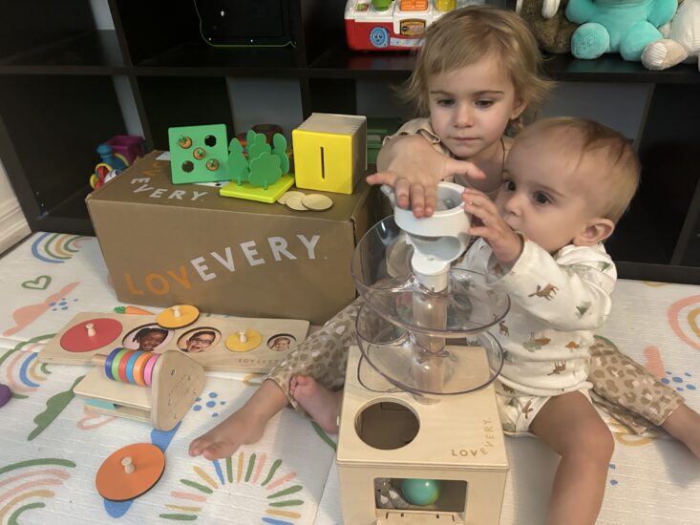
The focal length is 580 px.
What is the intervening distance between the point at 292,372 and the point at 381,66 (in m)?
0.58

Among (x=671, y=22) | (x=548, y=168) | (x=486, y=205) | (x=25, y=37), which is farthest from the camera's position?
(x=25, y=37)

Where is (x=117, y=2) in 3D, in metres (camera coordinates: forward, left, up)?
(1.12, 0.45, 0.50)

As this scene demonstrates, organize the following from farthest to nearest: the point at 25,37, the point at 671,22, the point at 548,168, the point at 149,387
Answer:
the point at 25,37
the point at 671,22
the point at 149,387
the point at 548,168

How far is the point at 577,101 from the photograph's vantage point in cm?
137

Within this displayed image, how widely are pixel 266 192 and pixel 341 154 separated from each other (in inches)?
5.8

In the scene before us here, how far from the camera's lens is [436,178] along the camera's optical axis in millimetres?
655

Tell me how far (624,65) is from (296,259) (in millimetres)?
678

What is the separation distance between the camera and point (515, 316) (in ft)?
2.59

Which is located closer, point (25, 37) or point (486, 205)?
point (486, 205)

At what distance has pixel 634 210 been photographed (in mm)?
1340

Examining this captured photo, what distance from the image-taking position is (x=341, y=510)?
0.74 metres

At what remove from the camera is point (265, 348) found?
1.02m

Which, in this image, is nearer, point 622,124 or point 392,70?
point 392,70

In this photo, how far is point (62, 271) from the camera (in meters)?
1.28

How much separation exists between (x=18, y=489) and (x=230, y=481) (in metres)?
0.29

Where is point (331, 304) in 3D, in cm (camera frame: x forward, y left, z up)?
(106, 3, -8)

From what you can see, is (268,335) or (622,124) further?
(622,124)

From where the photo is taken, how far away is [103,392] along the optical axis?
891mm

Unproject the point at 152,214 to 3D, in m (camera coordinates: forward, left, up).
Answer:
(1.04, 0.35, 0.09)

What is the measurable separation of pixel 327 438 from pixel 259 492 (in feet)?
0.42

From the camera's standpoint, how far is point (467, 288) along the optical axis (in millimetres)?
729

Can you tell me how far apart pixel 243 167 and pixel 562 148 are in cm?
57
